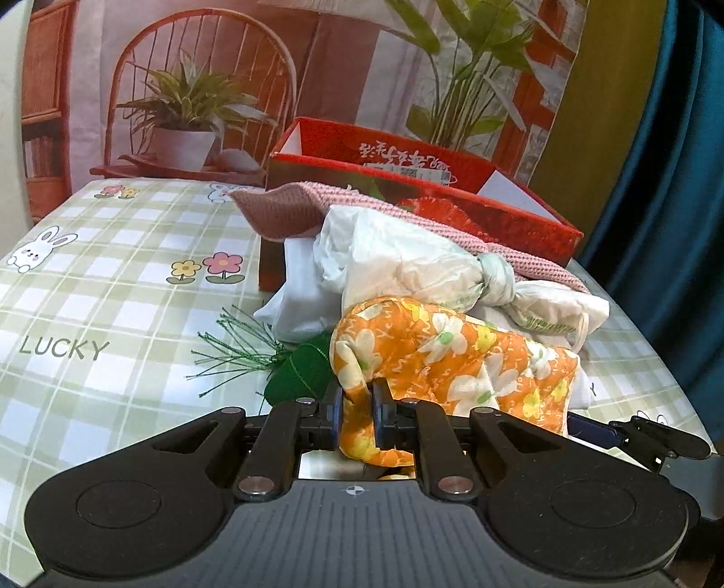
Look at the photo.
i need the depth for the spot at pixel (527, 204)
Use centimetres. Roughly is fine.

37 centimetres.

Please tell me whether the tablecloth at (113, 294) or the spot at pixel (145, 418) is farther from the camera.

The tablecloth at (113, 294).

